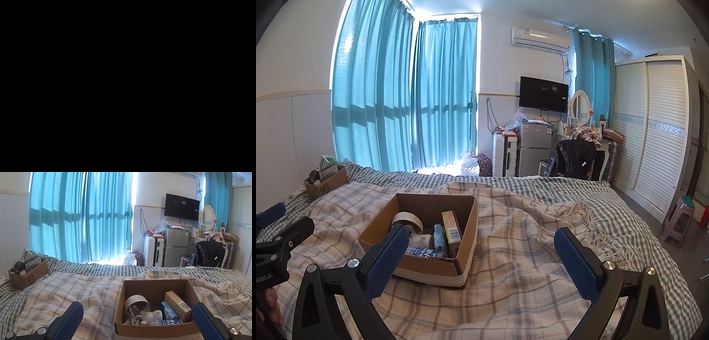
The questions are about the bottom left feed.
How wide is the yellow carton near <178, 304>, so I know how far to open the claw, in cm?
4.0 cm
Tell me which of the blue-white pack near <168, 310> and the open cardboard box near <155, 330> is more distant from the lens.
the blue-white pack
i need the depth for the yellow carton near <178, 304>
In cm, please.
36.4 cm
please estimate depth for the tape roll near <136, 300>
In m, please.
0.372 m
